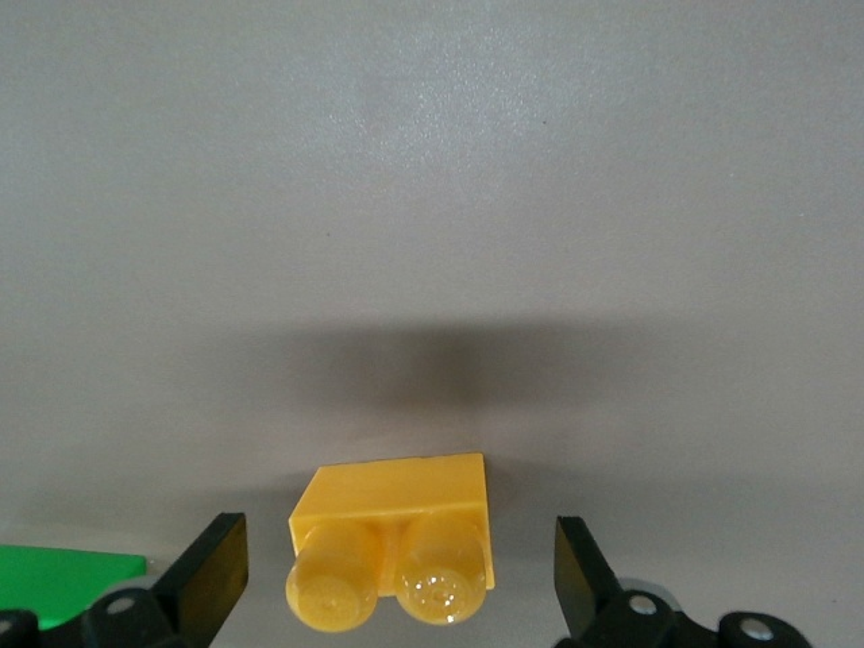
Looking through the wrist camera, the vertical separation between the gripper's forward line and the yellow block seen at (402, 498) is 0.007 m up.
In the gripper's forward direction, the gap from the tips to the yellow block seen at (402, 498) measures 0.007 m.
